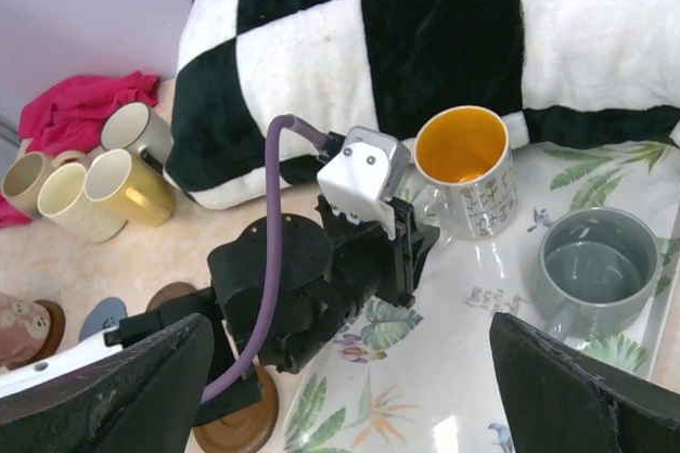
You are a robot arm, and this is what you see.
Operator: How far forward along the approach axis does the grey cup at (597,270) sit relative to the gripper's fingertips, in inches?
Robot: Close to 7.9in.
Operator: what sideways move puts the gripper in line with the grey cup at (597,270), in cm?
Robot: About 23.1cm to the right.
